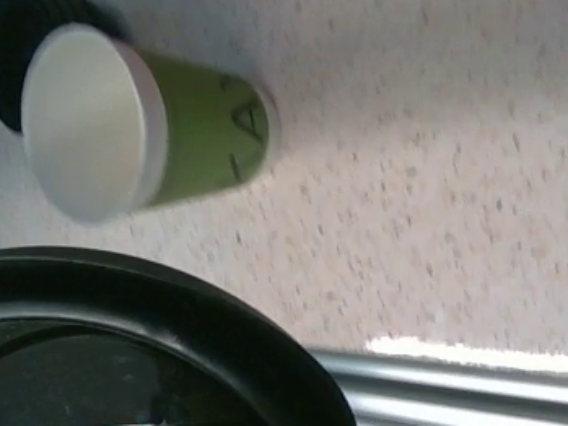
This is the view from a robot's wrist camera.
Query: Quick one: depth of the point at (x=518, y=236)? Answer in a sentence.
Result: The point at (x=518, y=236) lies at roughly 0.287 m from the camera.
Query: the depth at the point at (x=189, y=304)? Answer in a sentence.
Result: In this image, the depth of the point at (x=189, y=304) is roughly 0.078 m.
Query: Give me the depth of the point at (x=218, y=91). Answer in a sentence.
Result: In camera coordinates, the point at (x=218, y=91) has a depth of 0.327 m.
Query: Straight-line distance, the point at (x=376, y=57) to the point at (x=218, y=91)? Answer in a sentence.
Result: The direct distance between the point at (x=376, y=57) and the point at (x=218, y=91) works out to 0.081 m.
Query: how far apart the point at (x=518, y=236) and the point at (x=189, y=304)
Answer in a sentence.
Result: The estimated distance from the point at (x=189, y=304) to the point at (x=518, y=236) is 0.241 m.
Query: Let me check the distance from the point at (x=425, y=246) to the point at (x=314, y=23). Answer in a sentence.
Result: Going straight from the point at (x=425, y=246) to the point at (x=314, y=23) covers 0.132 m.
